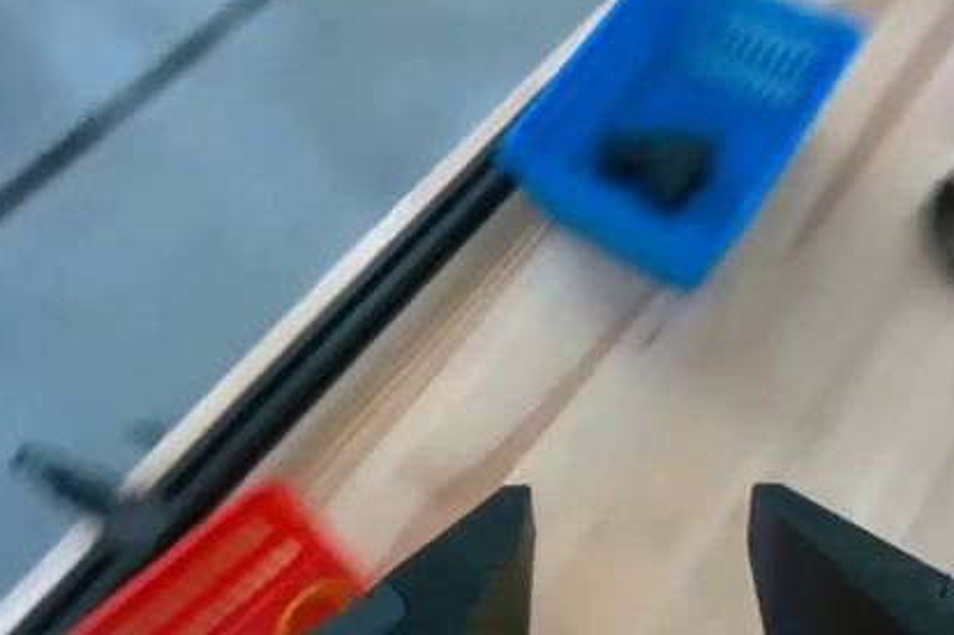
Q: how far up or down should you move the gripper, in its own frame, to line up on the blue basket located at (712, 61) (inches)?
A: up by 3.4 inches
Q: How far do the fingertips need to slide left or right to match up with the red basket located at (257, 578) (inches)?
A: left by 5.7 inches
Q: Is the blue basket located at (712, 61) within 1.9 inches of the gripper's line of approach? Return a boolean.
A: false
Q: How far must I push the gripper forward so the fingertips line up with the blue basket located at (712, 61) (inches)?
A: 13.6 inches
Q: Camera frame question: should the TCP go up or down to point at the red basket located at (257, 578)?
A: down
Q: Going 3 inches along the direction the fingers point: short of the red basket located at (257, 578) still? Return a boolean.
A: true
